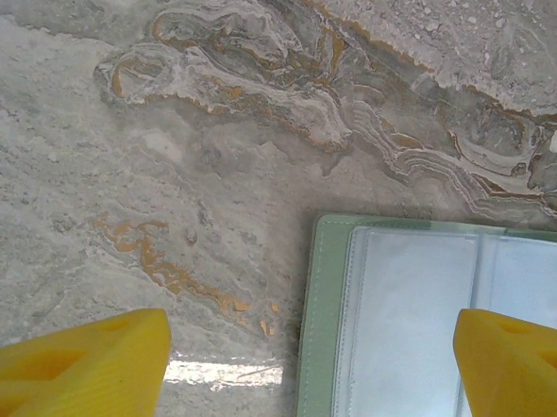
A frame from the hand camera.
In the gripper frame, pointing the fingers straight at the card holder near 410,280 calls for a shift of 4.7 cm right and 4.2 cm down.
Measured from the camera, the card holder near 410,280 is 17.5 cm away.
